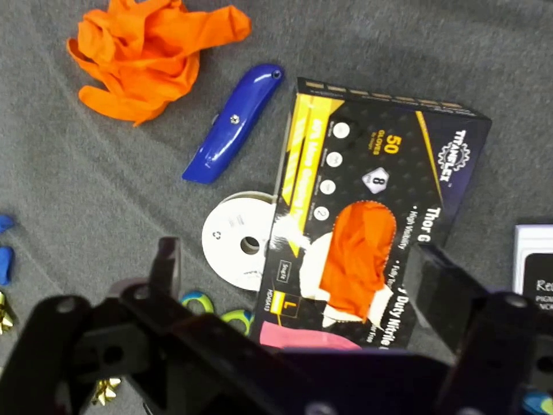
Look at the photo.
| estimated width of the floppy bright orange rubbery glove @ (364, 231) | 4 centimeters |
